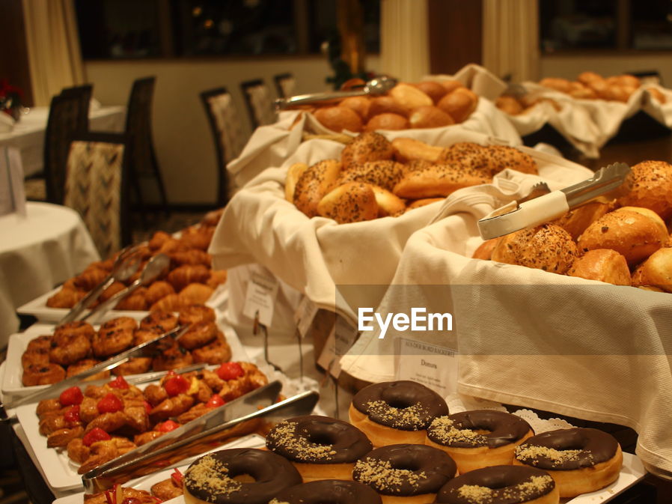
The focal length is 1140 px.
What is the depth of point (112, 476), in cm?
104.1
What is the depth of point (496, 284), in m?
1.029
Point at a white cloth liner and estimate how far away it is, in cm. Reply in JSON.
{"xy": [613, 331], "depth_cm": 95.7}
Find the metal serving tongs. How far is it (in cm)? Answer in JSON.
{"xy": [203, 433], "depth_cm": 109.9}
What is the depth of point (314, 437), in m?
0.947
